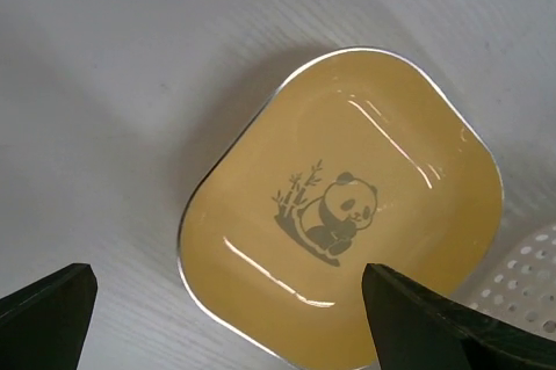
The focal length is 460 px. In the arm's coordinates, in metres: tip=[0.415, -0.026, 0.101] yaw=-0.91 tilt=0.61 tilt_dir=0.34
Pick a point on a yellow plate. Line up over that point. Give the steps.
Yellow plate: at (340, 211)
Going straight down, the gripper lands at: (201, 215)
Offset right in the image ≈ 0.076 m
Offset up in the image ≈ -0.008 m
Image right, in the arm's axes = (cos(yaw), sin(yaw)) = (cos(-0.91), sin(-0.91)) = (0.614, -0.790)
Image up, in the arm's axes = (-sin(yaw), cos(yaw)) = (0.790, 0.614)
Move = offset right × image right + offset up × image up = 0.076 × (0.614, -0.790) + (-0.008) × (0.790, 0.614) = (0.040, -0.065) m
Target = tip + move = (0.415, -0.026) + (0.040, -0.065) = (0.455, -0.091) m
Distance to move = √(0.040² + (-0.065)²) = 0.076 m
Already lined up (within 0.02 m)? 0.076 ≥ 0.02, so no
